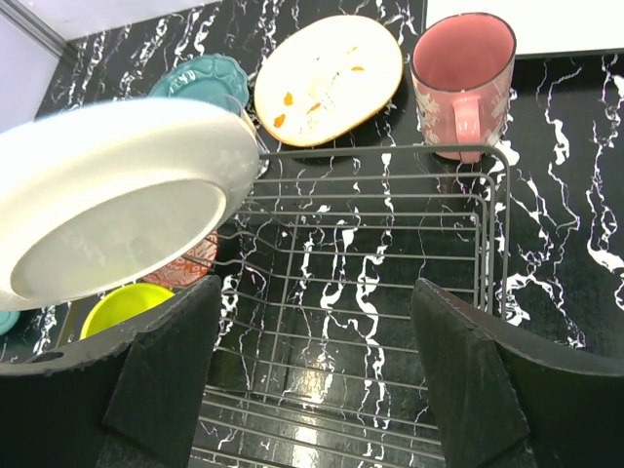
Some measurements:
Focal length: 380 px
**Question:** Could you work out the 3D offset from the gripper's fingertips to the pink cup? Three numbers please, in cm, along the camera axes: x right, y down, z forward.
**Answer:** (14.4, -18.8, 21.8)

